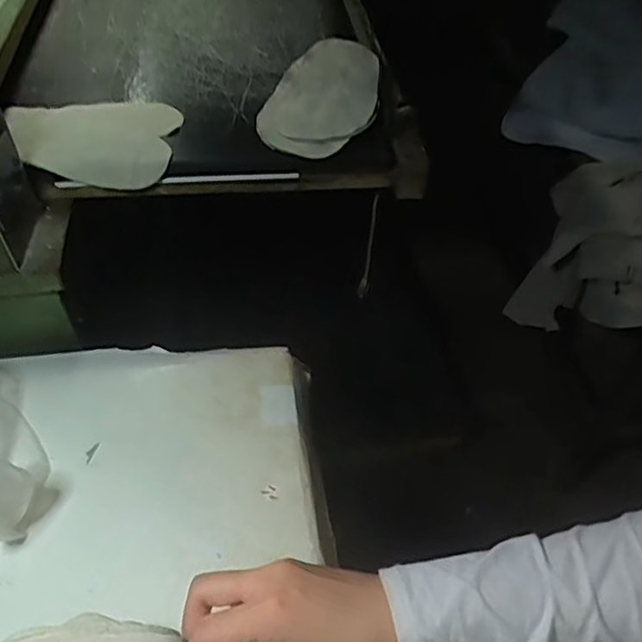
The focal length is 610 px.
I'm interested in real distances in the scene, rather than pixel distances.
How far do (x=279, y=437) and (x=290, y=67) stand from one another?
538 mm

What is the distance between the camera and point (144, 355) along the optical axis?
26.01 inches

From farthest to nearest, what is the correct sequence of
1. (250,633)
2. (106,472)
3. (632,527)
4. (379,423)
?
(379,423), (106,472), (632,527), (250,633)

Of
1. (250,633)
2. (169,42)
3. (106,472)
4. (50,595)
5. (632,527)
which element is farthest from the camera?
(169,42)

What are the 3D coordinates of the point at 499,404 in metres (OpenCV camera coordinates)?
(0.472, 0.220, 1.618)

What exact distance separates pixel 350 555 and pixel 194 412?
136.6cm

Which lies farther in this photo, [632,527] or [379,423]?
[379,423]

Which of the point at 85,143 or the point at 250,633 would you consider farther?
the point at 85,143

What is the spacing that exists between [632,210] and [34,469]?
101.5cm

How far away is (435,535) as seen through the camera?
5.884 feet

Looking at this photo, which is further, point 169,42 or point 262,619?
point 169,42

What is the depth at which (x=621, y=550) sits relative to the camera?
35.6 cm

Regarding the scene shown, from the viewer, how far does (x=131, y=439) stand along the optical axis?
574mm

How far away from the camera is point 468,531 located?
175.4 centimetres

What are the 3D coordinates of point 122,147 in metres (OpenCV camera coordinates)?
(-0.226, -0.197, 0.694)

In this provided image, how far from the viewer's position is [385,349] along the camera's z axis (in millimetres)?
1677

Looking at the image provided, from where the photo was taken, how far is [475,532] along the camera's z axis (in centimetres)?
175.7

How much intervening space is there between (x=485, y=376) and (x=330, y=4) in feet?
3.187

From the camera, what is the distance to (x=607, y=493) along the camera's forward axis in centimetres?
161.1

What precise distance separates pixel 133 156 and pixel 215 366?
256 millimetres

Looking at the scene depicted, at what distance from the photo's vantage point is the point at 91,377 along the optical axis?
2.056 feet

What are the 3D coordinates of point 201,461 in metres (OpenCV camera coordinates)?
(-0.110, 0.129, 0.562)

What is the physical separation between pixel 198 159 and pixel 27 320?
26.3cm
